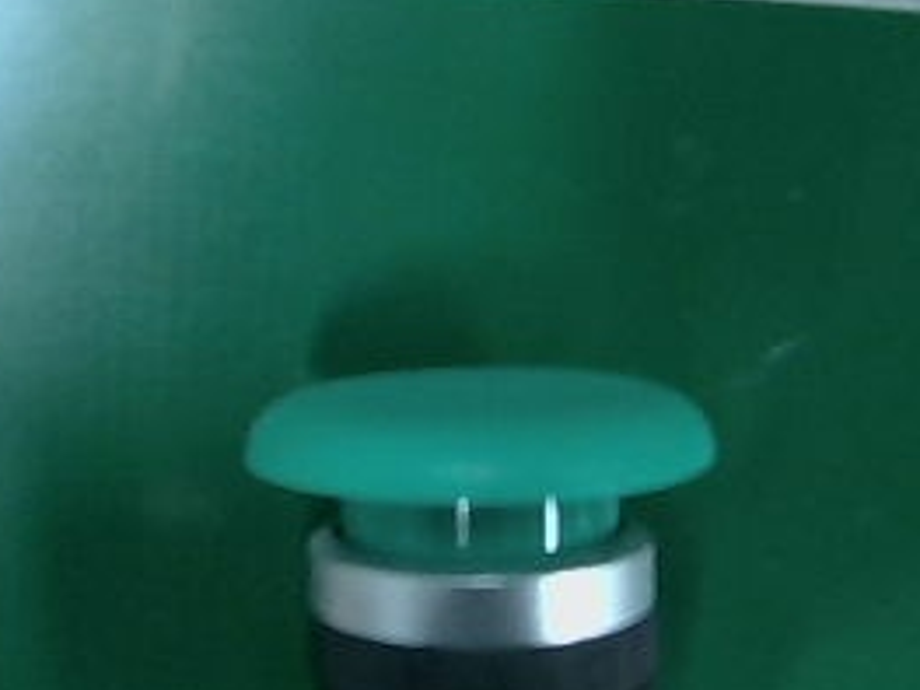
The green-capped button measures 18 mm across.
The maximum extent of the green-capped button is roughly 40 mm.
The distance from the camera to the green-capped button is 136 mm.
